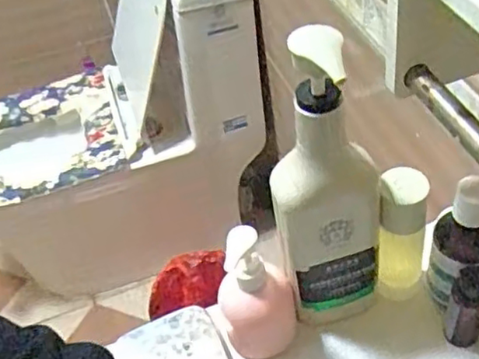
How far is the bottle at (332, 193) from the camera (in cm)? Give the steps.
Edge pixels: (324, 24), (324, 323)
Actual size: about 24.2 cm
Size in the image = 323 - 24 = 299 px
Focal length: about 620 px
Depth = focal length * actual size / size in the image = 620 * 24.2 / 299 = 50.2 cm
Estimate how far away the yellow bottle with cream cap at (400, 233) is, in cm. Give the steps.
Edge pixels: (403, 166), (401, 301)
Actual size: about 12.1 cm
Size in the image = sqrt((403 - 401)^2 + (301 - 166)^2) = 135 px
Depth = focal length * actual size / size in the image = 620 * 12.1 / 135 = 55.6 cm
